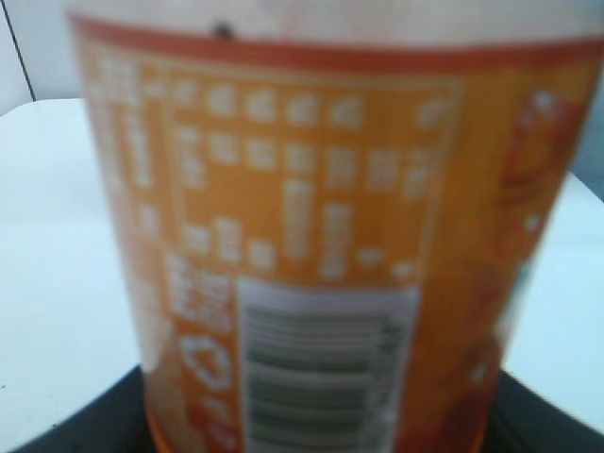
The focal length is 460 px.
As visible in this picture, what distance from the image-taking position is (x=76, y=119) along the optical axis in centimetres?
51.5

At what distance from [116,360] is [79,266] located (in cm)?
8.8

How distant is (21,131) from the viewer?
0.484m

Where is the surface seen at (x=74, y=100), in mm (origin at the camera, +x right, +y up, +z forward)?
(-280, 136, 575)

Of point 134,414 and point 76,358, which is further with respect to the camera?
point 76,358

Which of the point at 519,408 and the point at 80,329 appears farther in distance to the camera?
the point at 80,329

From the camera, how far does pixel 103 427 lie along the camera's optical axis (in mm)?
73

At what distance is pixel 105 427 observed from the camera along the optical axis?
0.072m

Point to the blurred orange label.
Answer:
(311, 237)

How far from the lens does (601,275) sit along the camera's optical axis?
266mm

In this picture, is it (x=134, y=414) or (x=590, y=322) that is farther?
(x=590, y=322)

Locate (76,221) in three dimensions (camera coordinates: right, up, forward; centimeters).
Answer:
(-15.6, -0.7, 32.5)

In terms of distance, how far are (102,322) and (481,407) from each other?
20.7cm

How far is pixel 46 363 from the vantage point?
21.4 centimetres

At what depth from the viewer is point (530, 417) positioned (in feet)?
0.242

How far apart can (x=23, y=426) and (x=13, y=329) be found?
0.064m

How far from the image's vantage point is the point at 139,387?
0.085 metres

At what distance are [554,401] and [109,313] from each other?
0.694 ft
